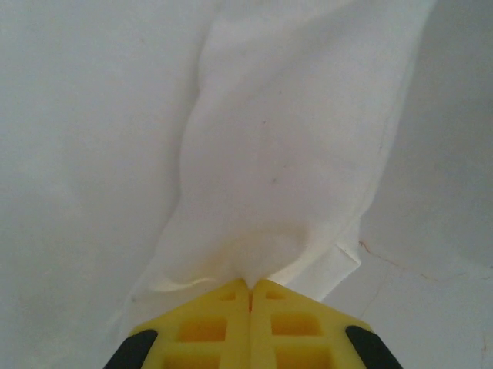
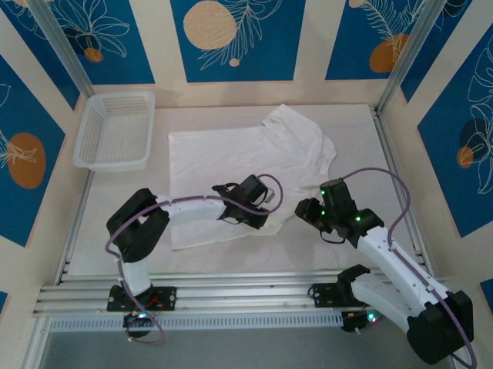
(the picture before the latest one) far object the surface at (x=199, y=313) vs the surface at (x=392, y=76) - the surface at (x=392, y=76)
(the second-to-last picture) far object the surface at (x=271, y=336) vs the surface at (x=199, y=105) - the surface at (x=199, y=105)
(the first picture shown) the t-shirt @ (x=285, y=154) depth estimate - 121 mm
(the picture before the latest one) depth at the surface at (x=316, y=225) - 122 mm
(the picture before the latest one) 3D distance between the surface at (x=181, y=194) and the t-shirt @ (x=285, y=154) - 43 mm
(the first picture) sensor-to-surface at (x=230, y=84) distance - 113 mm
